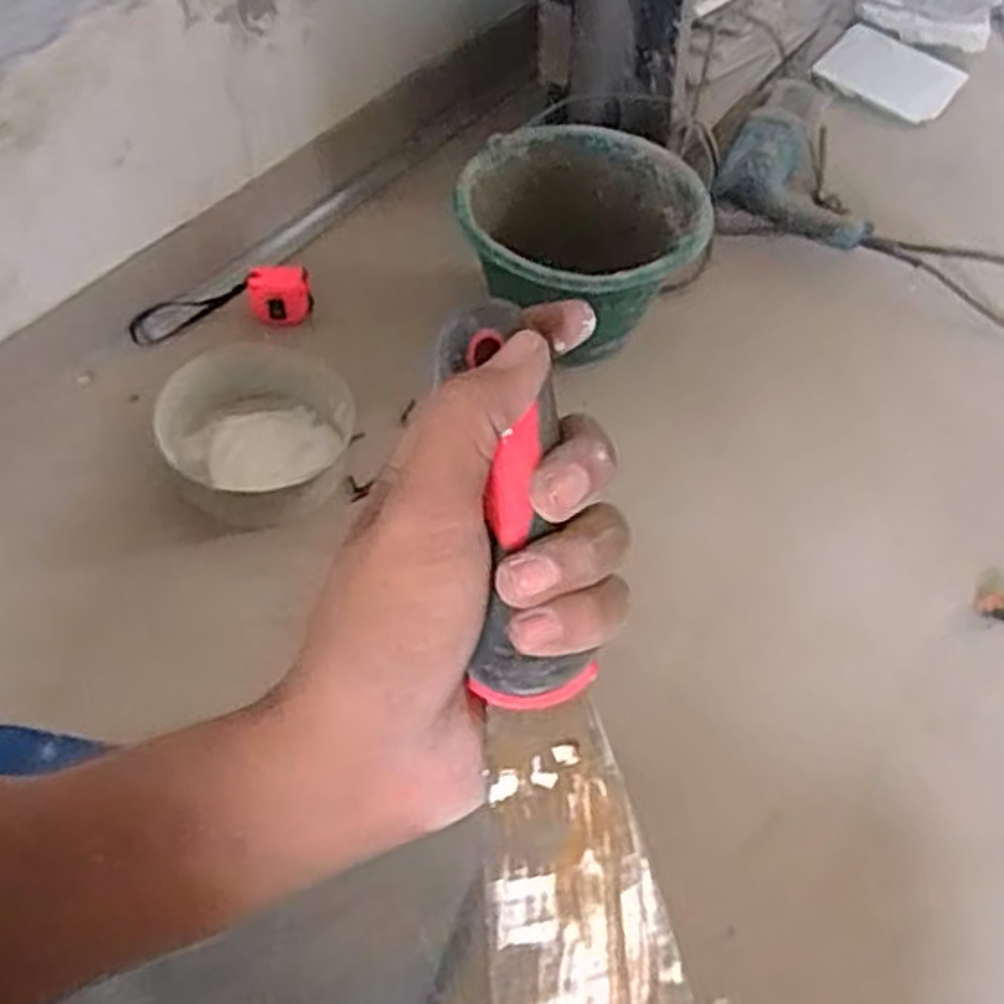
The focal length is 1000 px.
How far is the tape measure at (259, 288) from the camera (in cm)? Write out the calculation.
Endpoints: (130, 323), (313, 298)
Actual size ≈ 21.1 cm
Size in pixels = √((313 - 130)² + (323 - 298)²) = 185 px
Distance from the camera = focal length · actual size / size in pixels = 1000 · 21.1 / 185 = 114.1 cm
